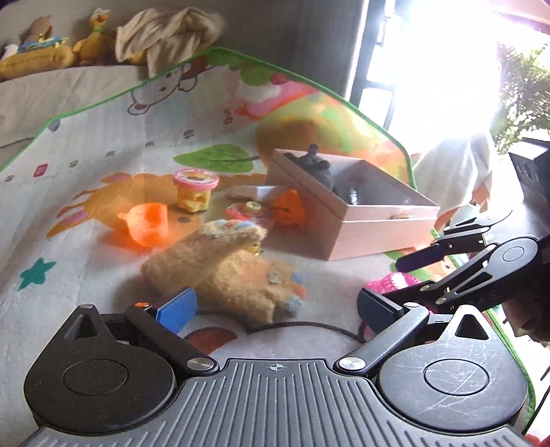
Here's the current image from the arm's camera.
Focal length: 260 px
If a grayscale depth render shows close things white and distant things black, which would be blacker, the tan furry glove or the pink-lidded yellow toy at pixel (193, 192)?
the pink-lidded yellow toy
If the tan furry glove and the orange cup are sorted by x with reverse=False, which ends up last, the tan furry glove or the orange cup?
the tan furry glove
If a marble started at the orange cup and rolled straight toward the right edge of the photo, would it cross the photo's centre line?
yes
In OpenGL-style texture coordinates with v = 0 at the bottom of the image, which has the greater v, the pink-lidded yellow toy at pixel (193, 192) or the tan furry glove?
the pink-lidded yellow toy
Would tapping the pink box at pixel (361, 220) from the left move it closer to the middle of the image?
no
